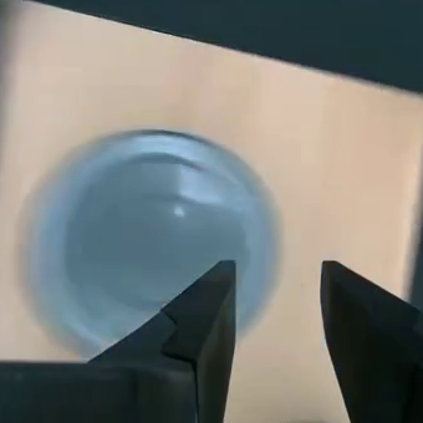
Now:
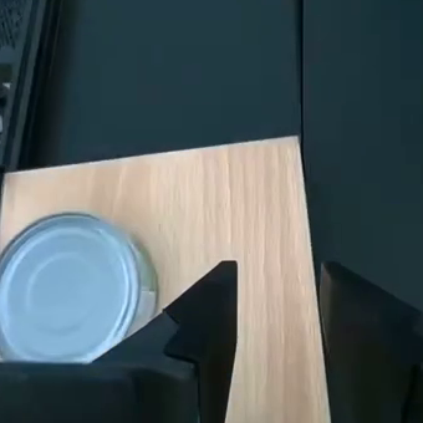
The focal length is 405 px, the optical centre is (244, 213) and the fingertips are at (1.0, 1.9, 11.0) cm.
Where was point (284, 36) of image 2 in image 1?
out of view
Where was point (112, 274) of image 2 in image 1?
[218, 223]
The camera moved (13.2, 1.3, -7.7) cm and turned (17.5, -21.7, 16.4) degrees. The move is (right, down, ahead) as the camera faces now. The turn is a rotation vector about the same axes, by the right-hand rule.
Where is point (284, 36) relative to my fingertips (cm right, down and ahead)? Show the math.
In image 1: out of view, so can't triangulate
Estimated depth ≈ 32.0 cm
Right of the camera = (x - centre x) × depth / focal length = (284 - 244) × 32.0 / 405 = 3.2 cm
Down from the camera = (y - centre y) × depth / focal length = (36 - 213) × 32.0 / 405 = -14.0 cm
Offset = (right, down, depth) - fingertips = (3.2, -14.0, 32.0) - (1.0, 1.9, 11.0) = (2.2, -15.9, 21.0) cm
If I closed now, would that point be between the fingertips? no
